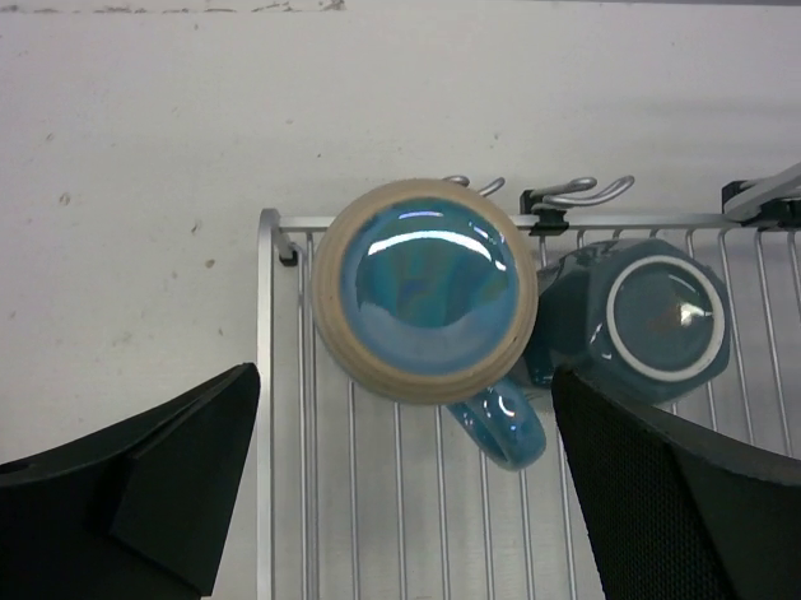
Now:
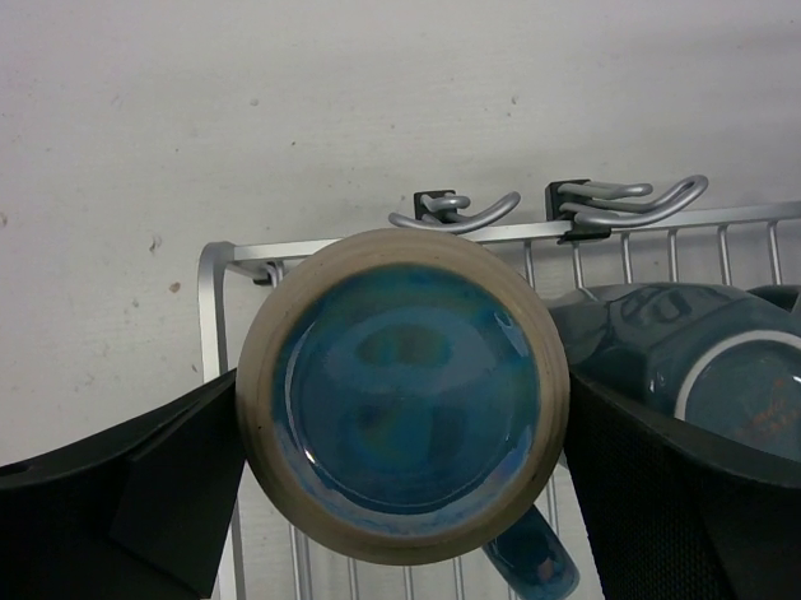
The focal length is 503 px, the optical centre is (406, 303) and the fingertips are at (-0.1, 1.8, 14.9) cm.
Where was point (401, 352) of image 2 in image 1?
[429, 255]
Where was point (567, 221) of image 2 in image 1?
[536, 215]
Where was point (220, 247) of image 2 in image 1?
[273, 213]
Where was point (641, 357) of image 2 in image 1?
[583, 276]
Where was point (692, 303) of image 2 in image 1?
[618, 244]
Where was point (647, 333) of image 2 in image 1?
[588, 262]
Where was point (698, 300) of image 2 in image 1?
[622, 242]
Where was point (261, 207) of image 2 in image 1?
[288, 202]
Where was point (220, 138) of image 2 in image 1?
[259, 146]
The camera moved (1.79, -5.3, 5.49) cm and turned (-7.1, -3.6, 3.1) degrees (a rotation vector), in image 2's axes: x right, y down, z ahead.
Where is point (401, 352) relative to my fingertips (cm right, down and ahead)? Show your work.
In image 1: (429, 255)
Lens distortion: small
Without the rotation = (429, 255) rotated by (7.1, 3.6, -3.1) degrees = (457, 189)
Shift in y = 189 - 352 = -163 px
Pixels from centre = 189 - 303 = -114 px
Depth = (focal length * move down - pixels from centre * move ahead) / shift = (503 * (-5.3) - (-114) * 5.49) / (-163) = (-2665.9 - (-625.86)) / (-163) = -2040.04 / (-163) = 12.5 cm
Right of the camera = (x - centre x) * depth / focal length = (401 - 406) * 12.5 / 503 = -0.1 cm
Down from the camera = (y - centre y) * depth / focal length = (352 - 303) * 12.5 / 503 = 1.2 cm
Offset = (right, down, depth) - fingertips = (-0.1, 1.2, 12.5) - (-0.1, 1.8, 14.9) = (0.0, -0.6, -2.4) cm
Is that point where the fingertips would close? no
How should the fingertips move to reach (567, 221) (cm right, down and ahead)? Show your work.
In image 1: (536, 215)
Lens distortion: small
Without the rotation = (536, 215) rotated by (7.1, 3.6, -3.1) degrees = (568, 138)
Shift in y = 138 - 221 = -83 px
Pixels from centre = 138 - 303 = -165 px
Depth = (focal length * move down - pixels from centre * move ahead) / shift = (503 * (-5.3) - (-165) * 5.49) / (-83) = (-2665.9 - (-905.85)) / (-83) = -1760.05 / (-83) = 21.2 cm
Right of the camera = (x - centre x) * depth / focal length = (567 - 406) * 21.2 / 503 = 6.8 cm
Down from the camera = (y - centre y) * depth / focal length = (221 - 303) * 21.2 / 503 = -3.5 cm
Offset = (right, down, depth) - fingertips = (6.8, -3.5, 21.2) - (-0.1, 1.8, 14.9) = (6.9, -5.3, 6.3) cm
Is that point where the fingertips would close? no
